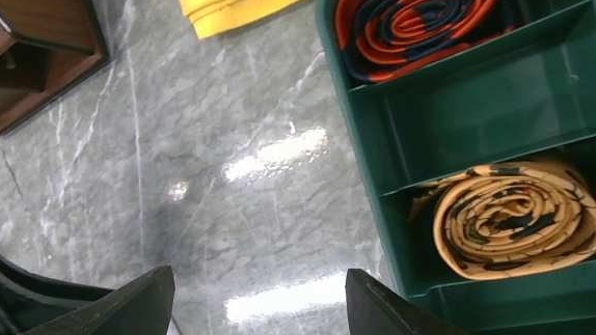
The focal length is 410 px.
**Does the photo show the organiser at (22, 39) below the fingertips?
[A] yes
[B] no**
[B]

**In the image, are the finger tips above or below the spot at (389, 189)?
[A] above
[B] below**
[B]

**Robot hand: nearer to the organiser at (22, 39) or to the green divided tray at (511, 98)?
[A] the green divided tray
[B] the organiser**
[A]

